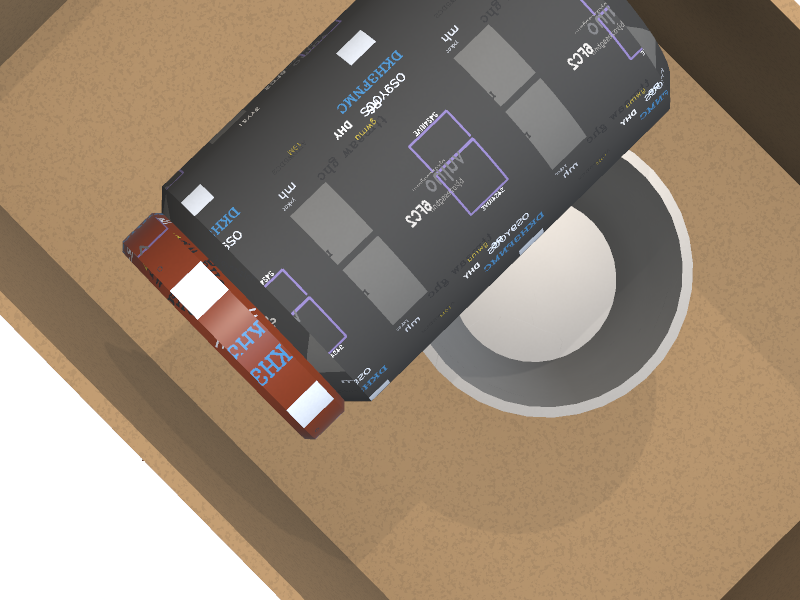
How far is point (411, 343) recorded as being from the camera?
0.592 m

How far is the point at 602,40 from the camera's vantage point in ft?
1.895

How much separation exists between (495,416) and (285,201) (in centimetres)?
18.6

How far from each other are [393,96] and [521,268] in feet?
0.555

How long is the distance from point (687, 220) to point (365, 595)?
164 millimetres

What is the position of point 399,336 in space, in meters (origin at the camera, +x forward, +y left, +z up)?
(0.586, 0.000, -0.010)

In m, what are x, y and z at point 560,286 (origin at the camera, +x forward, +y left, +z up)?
(0.732, -0.052, 0.004)

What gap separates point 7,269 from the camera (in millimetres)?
618

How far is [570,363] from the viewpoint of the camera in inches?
28.15

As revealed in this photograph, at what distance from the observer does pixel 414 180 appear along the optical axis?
0.572m

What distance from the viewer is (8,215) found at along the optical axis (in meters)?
0.734

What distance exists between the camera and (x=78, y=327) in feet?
2.109

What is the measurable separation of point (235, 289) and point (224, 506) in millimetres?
59

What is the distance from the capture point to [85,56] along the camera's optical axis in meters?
0.740

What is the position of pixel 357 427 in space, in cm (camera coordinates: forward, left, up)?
(73.5, 1.4, -4.2)

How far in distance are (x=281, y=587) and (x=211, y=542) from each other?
17.4cm

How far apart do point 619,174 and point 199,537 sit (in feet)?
0.619

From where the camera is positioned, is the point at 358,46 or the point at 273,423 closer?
the point at 358,46

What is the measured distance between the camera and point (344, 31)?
1.940 feet
